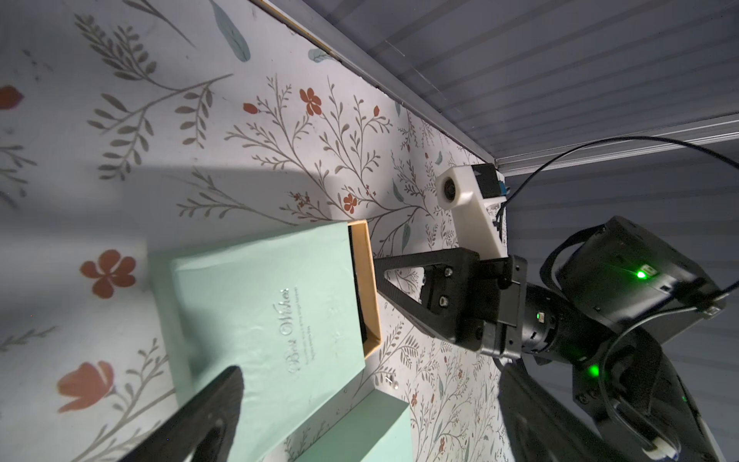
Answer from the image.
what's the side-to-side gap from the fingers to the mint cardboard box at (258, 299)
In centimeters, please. 5.0 cm to the left, more or less.
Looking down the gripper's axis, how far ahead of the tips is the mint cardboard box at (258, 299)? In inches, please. Roughly 1.1 in ahead of the tips.
